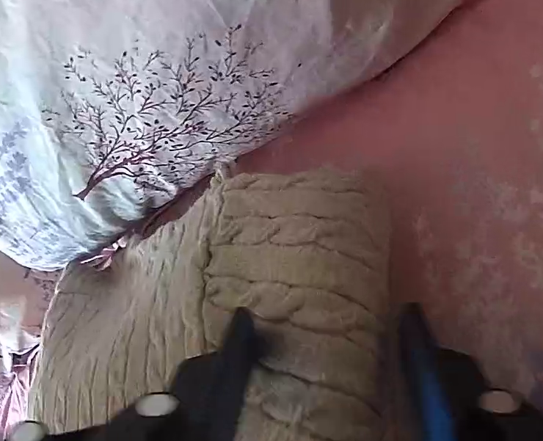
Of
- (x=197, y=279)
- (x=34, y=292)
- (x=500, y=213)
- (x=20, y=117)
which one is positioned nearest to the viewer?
(x=500, y=213)

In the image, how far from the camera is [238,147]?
221 mm

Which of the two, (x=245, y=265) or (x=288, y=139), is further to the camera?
(x=288, y=139)

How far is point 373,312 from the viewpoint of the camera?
0.429 ft

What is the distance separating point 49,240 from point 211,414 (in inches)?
9.65

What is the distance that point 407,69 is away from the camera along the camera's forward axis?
188mm

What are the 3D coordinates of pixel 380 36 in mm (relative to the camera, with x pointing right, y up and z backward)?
(43, 75, -170)

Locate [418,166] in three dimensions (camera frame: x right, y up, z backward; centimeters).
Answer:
(5.6, 2.1, -16.6)

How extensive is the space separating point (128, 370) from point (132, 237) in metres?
0.13

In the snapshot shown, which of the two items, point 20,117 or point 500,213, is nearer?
point 500,213

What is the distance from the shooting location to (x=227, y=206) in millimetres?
169

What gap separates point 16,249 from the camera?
298mm

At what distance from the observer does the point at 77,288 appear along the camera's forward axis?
0.29 m

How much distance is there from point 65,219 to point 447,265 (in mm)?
223

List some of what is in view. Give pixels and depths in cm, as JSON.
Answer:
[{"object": "sweater", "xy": [300, 315], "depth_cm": 12.7}]

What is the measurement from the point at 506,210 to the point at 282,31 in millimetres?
105

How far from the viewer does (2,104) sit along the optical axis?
198 mm

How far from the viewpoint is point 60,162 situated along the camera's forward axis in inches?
8.71
